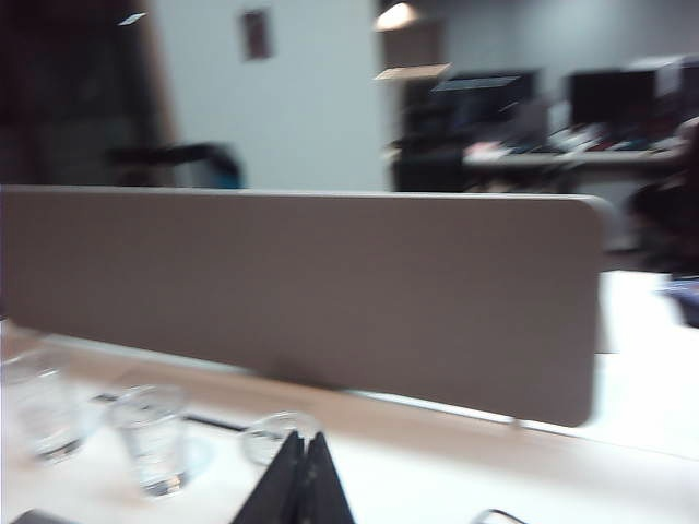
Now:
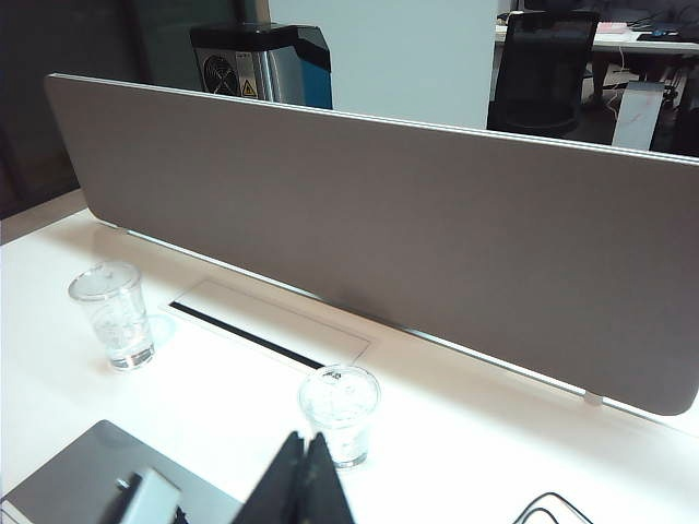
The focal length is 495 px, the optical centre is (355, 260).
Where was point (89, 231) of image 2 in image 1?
[4, 341]
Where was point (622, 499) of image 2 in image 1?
[555, 504]
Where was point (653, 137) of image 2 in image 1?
hidden
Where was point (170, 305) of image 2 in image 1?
[94, 399]
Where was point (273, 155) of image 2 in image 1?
[204, 234]
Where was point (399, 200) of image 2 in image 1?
[324, 260]
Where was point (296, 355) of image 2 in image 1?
[234, 426]
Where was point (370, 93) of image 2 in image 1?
hidden
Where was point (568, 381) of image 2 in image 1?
[492, 411]
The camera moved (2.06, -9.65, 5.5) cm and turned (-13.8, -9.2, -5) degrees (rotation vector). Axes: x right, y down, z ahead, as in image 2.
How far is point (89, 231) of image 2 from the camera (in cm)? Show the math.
Same point in image 1: (4, 341)
Lens distortion: small
Without the rotation = (4, 341) rotated by (13.8, 9.2, 5) degrees = (113, 194)
Parallax in y = 194 - 231 = -37 px
Pixels from centre = 194 - 260 = -66 px
Depth = (focal length * move down - pixels from centre * move ahead) / parallax = (495 * (-9.65) - (-66) * 5.5) / (-37) = (-4776.75 - (-363)) / (-37) = -4413.75 / (-37) = 119.3 cm
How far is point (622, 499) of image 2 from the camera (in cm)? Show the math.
Same point in image 1: (555, 504)
Lens distortion: small
Without the rotation = (555, 504) rotated by (13.8, 9.2, 5) degrees = (614, 400)
Parallax in y = 400 - 499 = -99 px
Pixels from centre = 400 - 260 = 140 px
Depth = (focal length * move down - pixels from centre * move ahead) / parallax = (495 * (-9.65) - 140 * 5.5) / (-99) = (-4776.75 - 770) / (-99) = -5546.75 / (-99) = 56.0 cm
